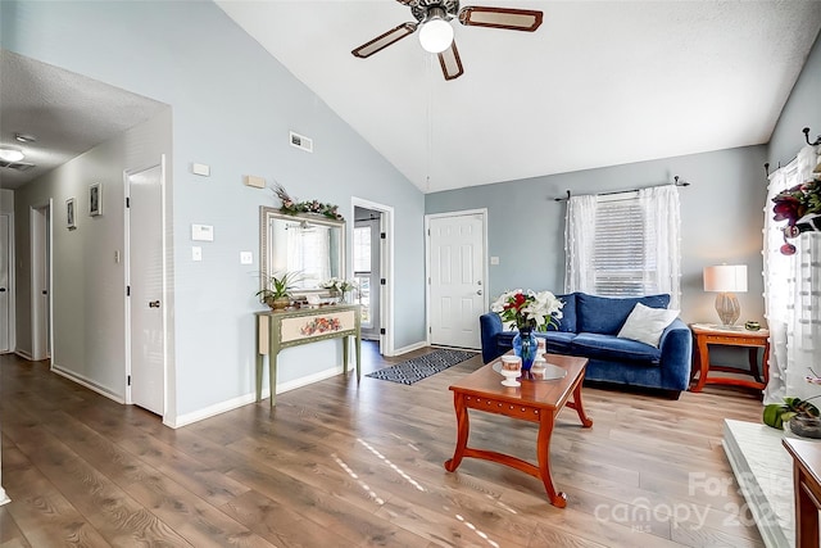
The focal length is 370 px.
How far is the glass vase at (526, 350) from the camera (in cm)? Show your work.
Endpoints: (525, 329), (525, 376)
Actual size ≈ 29.9 cm
Apparent size = 376 − 329 = 47 px
Distance = focal length × actual size / apparent size = 370 × 29.9 / 47 = 235.4 cm
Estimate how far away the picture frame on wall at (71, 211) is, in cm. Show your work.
Endpoints: (70, 198), (71, 230)
Actual size ≈ 34.3 cm
Apparent size = √((71 − 70)² + (230 − 198)²) = 32 px
Distance = focal length × actual size / apparent size = 370 × 34.3 / 32 = 396.6 cm
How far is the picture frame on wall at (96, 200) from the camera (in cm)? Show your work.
Endpoints: (95, 183), (95, 216)
Actual size ≈ 31.3 cm
Apparent size = 216 − 183 = 33 px
Distance = focal length × actual size / apparent size = 370 × 31.3 / 33 = 350.9 cm
